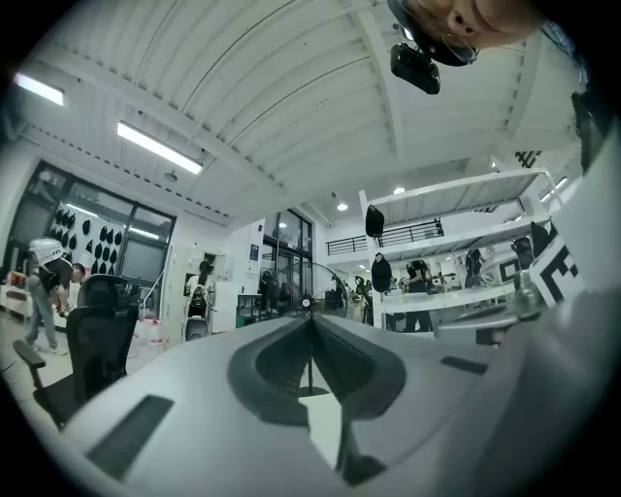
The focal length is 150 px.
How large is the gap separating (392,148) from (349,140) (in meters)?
0.620

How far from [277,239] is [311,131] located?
4.159m

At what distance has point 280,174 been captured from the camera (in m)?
2.159

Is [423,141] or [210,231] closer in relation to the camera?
[423,141]

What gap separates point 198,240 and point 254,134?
8.206ft

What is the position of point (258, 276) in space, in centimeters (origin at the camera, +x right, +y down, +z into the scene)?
(-146.0, 86.3, 396.5)

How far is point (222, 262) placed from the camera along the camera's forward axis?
2.673 meters

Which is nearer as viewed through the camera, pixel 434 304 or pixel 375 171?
pixel 434 304

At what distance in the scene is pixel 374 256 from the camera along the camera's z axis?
3.345 ft

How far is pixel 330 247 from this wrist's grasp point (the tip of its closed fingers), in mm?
8195

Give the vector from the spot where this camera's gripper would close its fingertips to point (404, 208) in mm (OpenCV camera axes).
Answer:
(890, -413, 1121)

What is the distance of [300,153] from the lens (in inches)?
70.69

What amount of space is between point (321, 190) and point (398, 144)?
4.046ft

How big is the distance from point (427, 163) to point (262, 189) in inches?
102.93

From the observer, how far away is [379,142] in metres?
1.558

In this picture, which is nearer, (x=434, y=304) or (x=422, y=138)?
(x=434, y=304)

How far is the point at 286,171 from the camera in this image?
6.883ft

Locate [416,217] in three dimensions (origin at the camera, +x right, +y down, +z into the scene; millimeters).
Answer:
(1187, -311, 1400)

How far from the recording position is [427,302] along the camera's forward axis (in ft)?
2.517

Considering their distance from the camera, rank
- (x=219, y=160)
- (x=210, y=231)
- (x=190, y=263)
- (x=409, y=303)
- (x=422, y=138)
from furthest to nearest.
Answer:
(x=210, y=231) → (x=190, y=263) → (x=219, y=160) → (x=422, y=138) → (x=409, y=303)

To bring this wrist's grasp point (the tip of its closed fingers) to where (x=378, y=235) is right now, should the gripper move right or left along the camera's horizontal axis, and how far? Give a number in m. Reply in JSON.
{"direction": "right", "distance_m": 0.514}

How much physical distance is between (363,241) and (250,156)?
6.430m

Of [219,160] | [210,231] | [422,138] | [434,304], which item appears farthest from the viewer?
[210,231]

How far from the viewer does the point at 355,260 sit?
22.225ft

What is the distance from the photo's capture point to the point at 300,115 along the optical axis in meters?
1.269

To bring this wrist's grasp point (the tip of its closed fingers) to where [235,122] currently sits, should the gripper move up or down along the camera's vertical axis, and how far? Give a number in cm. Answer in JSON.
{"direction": "up", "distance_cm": 145.9}

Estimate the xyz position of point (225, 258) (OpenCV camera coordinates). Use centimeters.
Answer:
(-170.6, 26.1, 270.5)
